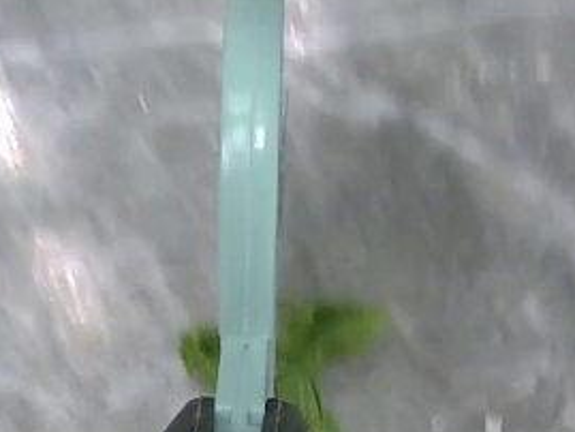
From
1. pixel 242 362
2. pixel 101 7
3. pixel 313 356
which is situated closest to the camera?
pixel 242 362

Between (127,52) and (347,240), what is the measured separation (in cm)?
10.5

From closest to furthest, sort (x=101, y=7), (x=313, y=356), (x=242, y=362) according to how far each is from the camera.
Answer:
(x=242, y=362) → (x=313, y=356) → (x=101, y=7)

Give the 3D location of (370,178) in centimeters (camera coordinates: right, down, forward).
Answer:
(3.0, -1.3, 30.5)

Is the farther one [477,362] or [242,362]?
[477,362]

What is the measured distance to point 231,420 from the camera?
125mm

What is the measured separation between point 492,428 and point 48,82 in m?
0.204

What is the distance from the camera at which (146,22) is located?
315mm

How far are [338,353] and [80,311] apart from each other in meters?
0.095

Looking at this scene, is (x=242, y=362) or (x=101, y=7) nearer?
(x=242, y=362)

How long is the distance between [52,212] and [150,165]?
40 mm

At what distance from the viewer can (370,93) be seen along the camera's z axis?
30.9 centimetres

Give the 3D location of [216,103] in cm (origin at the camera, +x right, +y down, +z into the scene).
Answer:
(-2.6, -4.0, 31.5)

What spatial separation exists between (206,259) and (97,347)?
5.1cm

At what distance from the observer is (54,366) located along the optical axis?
0.987 ft

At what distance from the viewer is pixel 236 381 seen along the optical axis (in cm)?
13.1

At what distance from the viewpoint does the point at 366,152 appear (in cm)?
30.6

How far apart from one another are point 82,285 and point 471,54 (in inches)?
6.40

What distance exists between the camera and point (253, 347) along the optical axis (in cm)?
13.5

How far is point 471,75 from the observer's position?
0.308 metres

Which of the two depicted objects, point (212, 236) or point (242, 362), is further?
point (212, 236)

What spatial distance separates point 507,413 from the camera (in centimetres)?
29.3

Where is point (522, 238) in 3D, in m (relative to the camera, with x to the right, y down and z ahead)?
(0.083, 0.008, 0.301)
